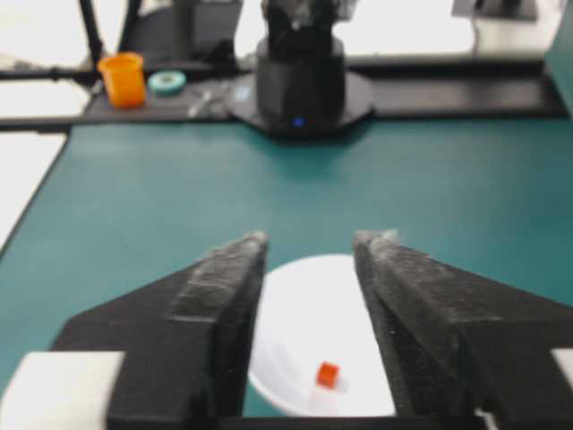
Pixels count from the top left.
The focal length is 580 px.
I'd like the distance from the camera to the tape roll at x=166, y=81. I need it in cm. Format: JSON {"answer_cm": 91.2}
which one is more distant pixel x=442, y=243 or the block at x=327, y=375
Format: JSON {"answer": "pixel x=442, y=243"}
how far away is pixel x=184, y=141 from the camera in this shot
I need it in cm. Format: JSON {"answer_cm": 76.7}
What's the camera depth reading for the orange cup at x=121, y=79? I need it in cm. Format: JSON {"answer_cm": 83.7}
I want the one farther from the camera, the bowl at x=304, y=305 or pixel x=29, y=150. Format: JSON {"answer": "pixel x=29, y=150"}
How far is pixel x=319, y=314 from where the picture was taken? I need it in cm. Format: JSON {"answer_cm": 48.2}
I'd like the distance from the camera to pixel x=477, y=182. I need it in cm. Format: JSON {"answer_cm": 68.1}
